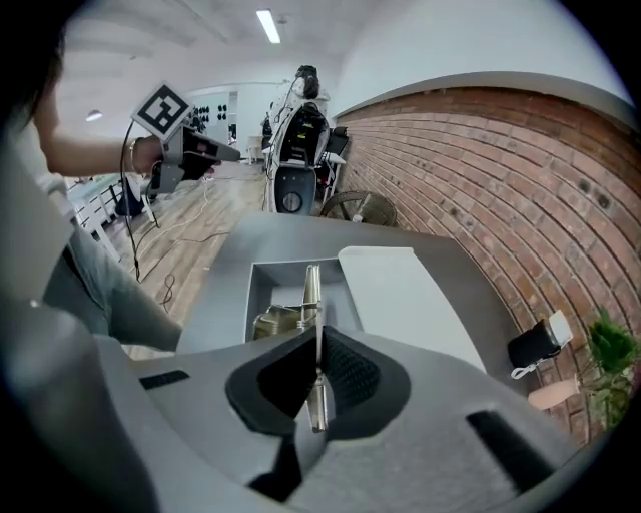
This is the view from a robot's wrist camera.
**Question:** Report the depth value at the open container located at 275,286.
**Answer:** 239 mm or so.

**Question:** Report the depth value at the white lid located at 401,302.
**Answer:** 175 mm or so.

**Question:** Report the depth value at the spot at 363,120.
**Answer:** 1544 mm or so.

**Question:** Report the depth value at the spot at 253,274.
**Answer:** 194 mm or so.

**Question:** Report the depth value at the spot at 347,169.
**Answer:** 2131 mm or so.

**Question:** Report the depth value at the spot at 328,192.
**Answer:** 2118 mm or so.

